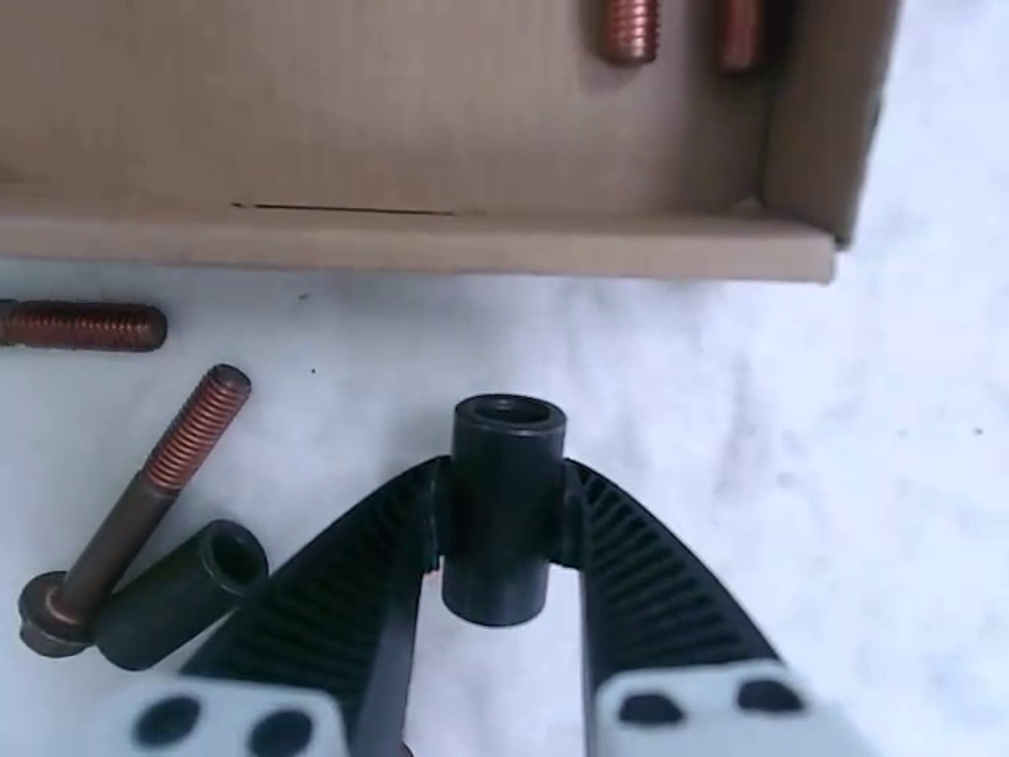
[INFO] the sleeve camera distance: 118 mm.
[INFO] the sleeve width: 18 mm.
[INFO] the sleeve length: 41 mm.
